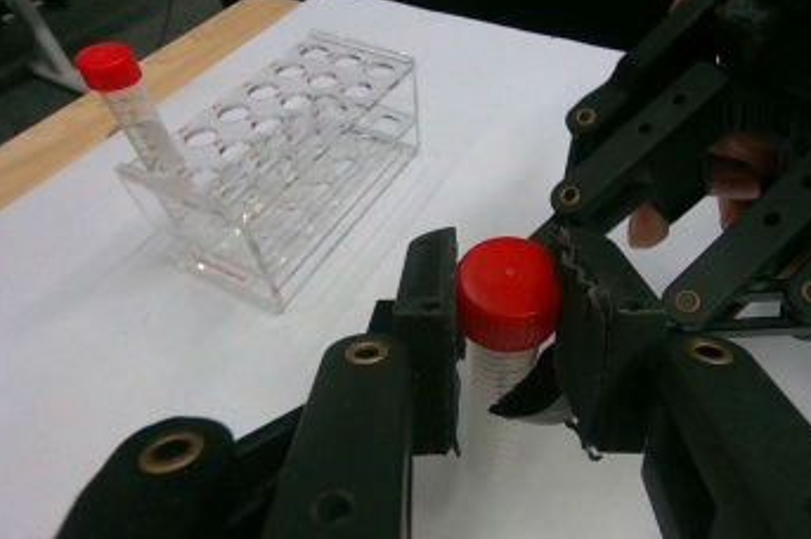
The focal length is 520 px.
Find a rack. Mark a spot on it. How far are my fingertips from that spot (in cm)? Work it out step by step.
Where the fingertips would meet: at (502, 290), depth ≈ 11.4 cm
Rack: at (287, 159), depth ≈ 25.7 cm
Ahead = object depth - fingertip depth = 25.7 - 11.4 = 14.3 cm
Right of the fingertips ≈ -9.5 cm
Down from the fingertips ≈ -5.6 cm
Total distance = sqrt(ahead^2 + right^2 + down^2) = sqrt(14.3^2 + (-9.5)^2 + (-5.6)^2) = 18.1 cm
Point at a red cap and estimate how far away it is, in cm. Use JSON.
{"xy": [507, 291], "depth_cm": 8.3}
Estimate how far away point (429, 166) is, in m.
0.356
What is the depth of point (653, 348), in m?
0.071
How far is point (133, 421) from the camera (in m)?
0.240
